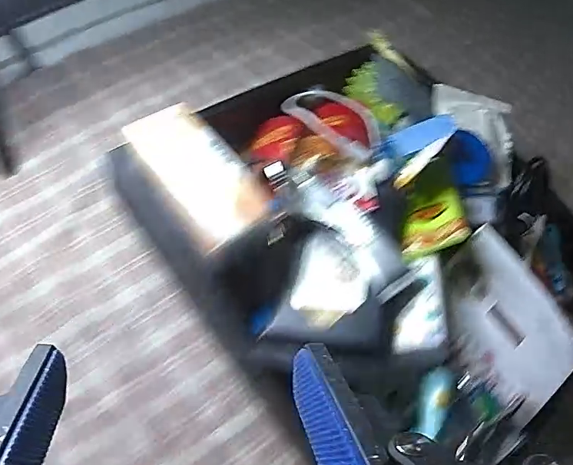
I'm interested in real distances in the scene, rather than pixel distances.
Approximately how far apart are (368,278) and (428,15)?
18.21 inches

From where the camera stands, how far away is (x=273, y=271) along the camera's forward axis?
0.268m

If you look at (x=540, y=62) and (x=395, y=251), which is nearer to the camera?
(x=395, y=251)

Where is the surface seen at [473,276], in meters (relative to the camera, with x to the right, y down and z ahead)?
(0.115, 0.026, 0.271)

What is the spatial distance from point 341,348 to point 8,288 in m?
0.227

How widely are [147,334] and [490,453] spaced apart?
0.227m

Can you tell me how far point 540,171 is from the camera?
0.298m

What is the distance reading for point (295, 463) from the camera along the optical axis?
26.6 centimetres

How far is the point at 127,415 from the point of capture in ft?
0.856

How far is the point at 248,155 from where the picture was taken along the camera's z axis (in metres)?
0.369

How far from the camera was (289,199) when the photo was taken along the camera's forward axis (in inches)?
10.88

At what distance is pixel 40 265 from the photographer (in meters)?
0.300

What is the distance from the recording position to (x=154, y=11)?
0.464 meters

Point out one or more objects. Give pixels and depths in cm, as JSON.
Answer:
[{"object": "white box", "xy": [521, 324], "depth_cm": 25.8}, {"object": "green packet", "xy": [431, 212], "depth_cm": 28.1}, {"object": "tan box", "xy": [189, 169], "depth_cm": 25.7}, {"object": "black tray", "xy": [158, 212], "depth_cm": 27.7}, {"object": "red packet", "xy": [285, 136], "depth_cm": 33.8}]

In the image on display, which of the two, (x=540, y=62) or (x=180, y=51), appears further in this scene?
(x=540, y=62)

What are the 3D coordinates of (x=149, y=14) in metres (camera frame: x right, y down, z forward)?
(-0.140, -0.240, 0.460)

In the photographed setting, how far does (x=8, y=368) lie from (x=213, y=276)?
0.150 meters

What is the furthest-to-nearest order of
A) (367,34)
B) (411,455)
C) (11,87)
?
(367,34) → (11,87) → (411,455)
